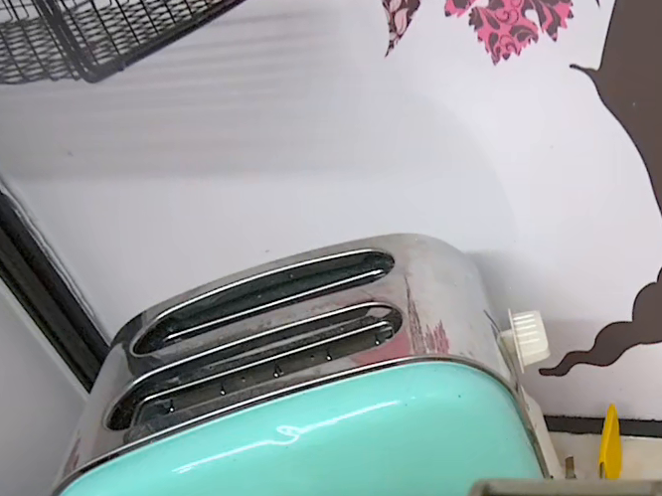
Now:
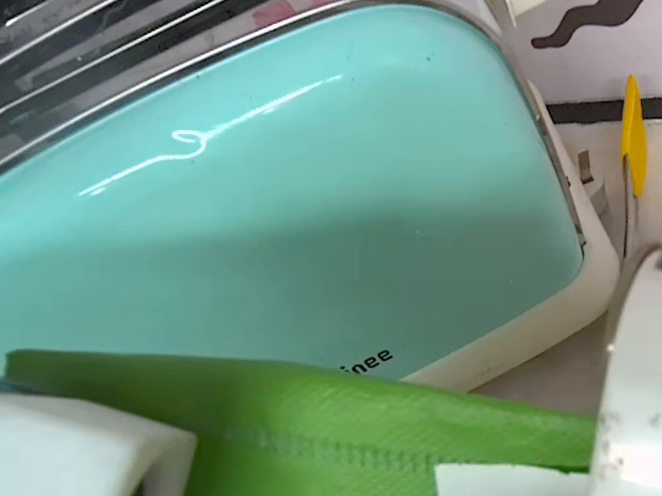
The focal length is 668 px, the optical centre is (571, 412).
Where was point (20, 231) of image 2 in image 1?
[149, 482]
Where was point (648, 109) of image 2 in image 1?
[625, 428]
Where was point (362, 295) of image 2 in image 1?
out of view
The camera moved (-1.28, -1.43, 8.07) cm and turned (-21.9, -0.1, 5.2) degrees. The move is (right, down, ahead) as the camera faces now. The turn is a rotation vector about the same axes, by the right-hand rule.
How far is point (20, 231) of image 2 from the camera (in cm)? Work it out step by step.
Match in image 1: (149, 482)
Lens distortion: small, but non-square pixels can throw off triangulation
Depth: about 22.6 cm
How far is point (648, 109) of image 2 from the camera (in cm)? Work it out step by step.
Match in image 1: (625, 428)
Lens distortion: small, but non-square pixels can throw off triangulation
Depth: about 45.7 cm
